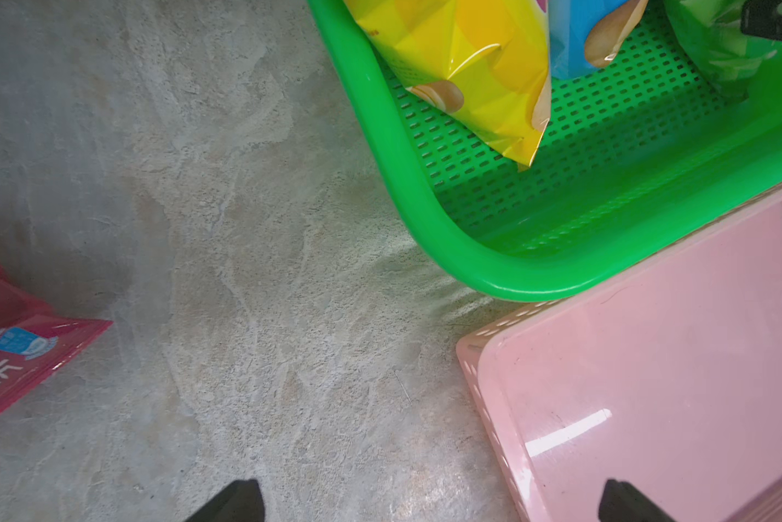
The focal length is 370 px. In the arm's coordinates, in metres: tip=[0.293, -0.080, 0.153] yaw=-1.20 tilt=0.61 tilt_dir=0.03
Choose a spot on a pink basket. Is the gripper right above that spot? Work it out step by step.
Pink basket: at (737, 380)
Going straight down, the gripper lands at: (384, 391)
Error right in the picture ≈ 0.277 m
Error up in the picture ≈ -0.002 m
Picture right, in the arm's axes = (cos(yaw), sin(yaw)) = (cos(-1.20), sin(-1.20)) = (0.362, -0.932)
Picture up, in the arm's axes = (-sin(yaw), cos(yaw)) = (0.932, 0.362)
Move = error right · picture right + error up · picture up = 0.277 · (0.362, -0.932) + (-0.002) · (0.932, 0.362) = (0.098, -0.259) m
Goal = tip + move = (0.293, -0.080) + (0.098, -0.259) = (0.391, -0.339) m
Distance to move = √(0.098² + (-0.259)²) = 0.277 m
Lined up (within 0.02 m)? 0.277 ≥ 0.02, so no
